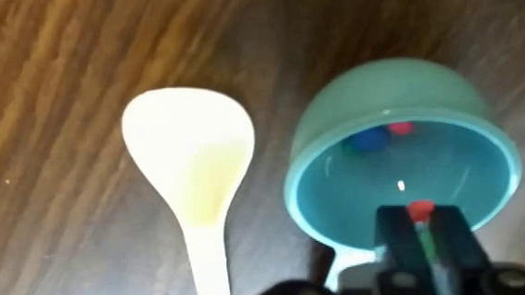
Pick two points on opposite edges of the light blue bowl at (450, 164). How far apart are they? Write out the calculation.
Actual size ≈ 5.3 cm
Opposite edges: (288, 172), (500, 129)
Size in pixels = √((500 - 288)² + (172 - 129)²) = 216 px
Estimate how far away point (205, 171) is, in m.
0.207
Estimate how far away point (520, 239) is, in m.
0.249
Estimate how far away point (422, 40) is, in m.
0.187
